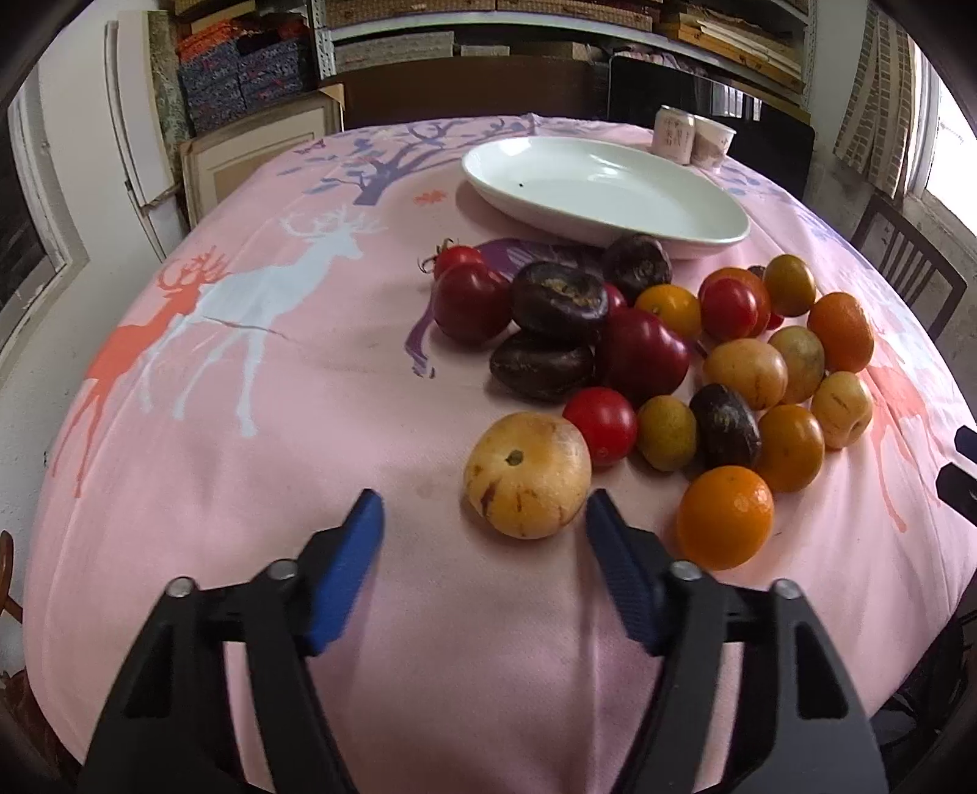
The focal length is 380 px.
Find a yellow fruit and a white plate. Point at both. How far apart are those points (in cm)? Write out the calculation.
Yellow fruit: pixel (527, 473), depth ~ 10.9 cm
White plate: pixel (585, 191), depth ~ 30.2 cm
Gap in the image plane ~ 23.2 cm
Depth gap = 30.2 - 10.9 = 19.3 cm
Total distance = sqrt(gap in the image plane**2 + depth gap**2) = sqrt(23.2**2 + 19.3**2) = 30.2 cm
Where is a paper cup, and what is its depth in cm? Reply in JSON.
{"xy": [714, 138], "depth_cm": 38.5}
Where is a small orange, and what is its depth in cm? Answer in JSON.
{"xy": [724, 522], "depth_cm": 9.4}
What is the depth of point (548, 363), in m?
0.145
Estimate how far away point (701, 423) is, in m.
0.123
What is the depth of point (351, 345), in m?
0.183
